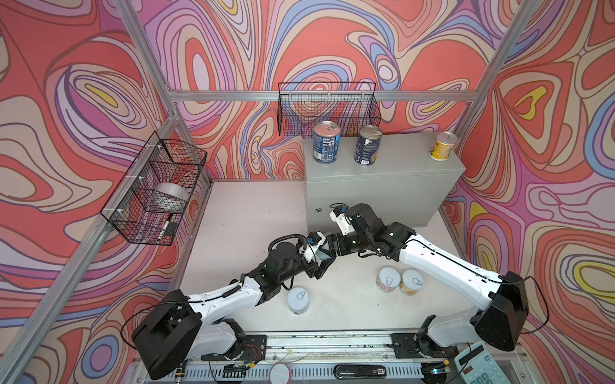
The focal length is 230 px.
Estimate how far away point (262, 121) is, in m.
1.035
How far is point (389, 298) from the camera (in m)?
0.851
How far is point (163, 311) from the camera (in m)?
0.435
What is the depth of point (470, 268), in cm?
46.2
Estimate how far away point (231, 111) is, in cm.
99.8
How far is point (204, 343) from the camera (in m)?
0.526
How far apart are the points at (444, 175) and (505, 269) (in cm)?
38.4
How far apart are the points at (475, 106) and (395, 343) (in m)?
0.957
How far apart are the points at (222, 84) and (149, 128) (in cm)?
31.2
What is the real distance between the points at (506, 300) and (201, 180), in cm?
125.5
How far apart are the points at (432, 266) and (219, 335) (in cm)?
52.5
